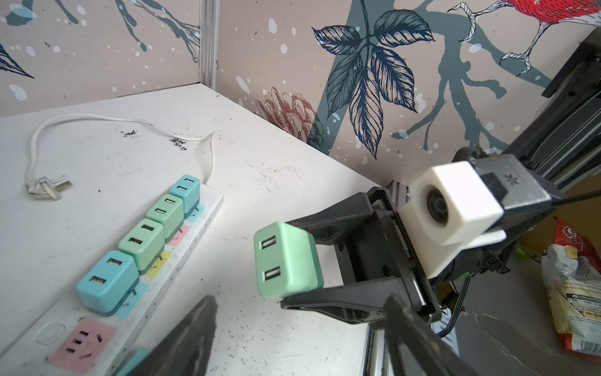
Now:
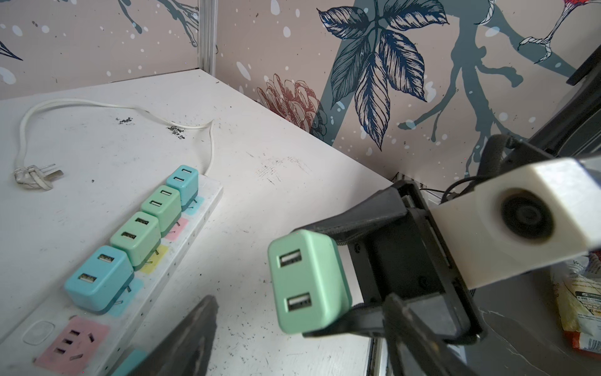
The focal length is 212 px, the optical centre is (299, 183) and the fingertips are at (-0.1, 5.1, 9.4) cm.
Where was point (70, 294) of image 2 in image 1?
[81, 295]
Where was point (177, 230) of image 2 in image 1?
[180, 237]
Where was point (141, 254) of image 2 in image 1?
[146, 259]
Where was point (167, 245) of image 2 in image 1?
[170, 251]
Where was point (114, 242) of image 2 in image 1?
[122, 246]
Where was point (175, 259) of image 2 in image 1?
[177, 264]
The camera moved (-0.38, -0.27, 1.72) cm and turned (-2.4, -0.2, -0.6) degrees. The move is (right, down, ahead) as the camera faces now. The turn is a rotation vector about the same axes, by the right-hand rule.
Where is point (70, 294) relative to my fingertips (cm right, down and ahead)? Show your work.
In image 1: (81, 295)
Lens distortion: small
Without the rotation = (81, 295) rotated by (2.4, 0.2, 0.6) degrees = (86, 281)
Shift in x = 86 - 70 = 16 px
Pixels from centre = 86 - 299 = -213 px
Depth = (focal length × move right - pixels from centre × move ahead) / shift = (212 × (-0.38) - (-213) × 1.72) / 16 = (-80.56 - (-366.36)) / 16 = 285.8 / 16 = 17.9 cm
Right of the camera ≈ -19.4 cm
Down from the camera ≈ 8.8 cm
From the fingertips = (right, down, depth) - fingertips = (-19.4, 8.8, 17.9) - (-0.1, 5.1, 9.4) = (-19.3, 3.7, 8.5) cm
Between the fingers? no
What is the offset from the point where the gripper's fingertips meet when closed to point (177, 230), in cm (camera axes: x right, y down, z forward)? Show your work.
In image 1: (180, 237)
Lens distortion: small
Without the rotation = (180, 237) rotated by (2.4, 0.2, 0.6) degrees = (182, 226)
Shift in x = 182 - 177 = 5 px, too small to triangulate
Depth by eye ≈ 27.7 cm
Right of the camera ≈ -15.9 cm
Down from the camera ≈ 5.8 cm
From the fingertips = (right, down, depth) - fingertips = (-15.9, 5.8, 27.7) - (-0.1, 5.1, 9.4) = (-15.8, 0.7, 18.3) cm
Between the fingers? no
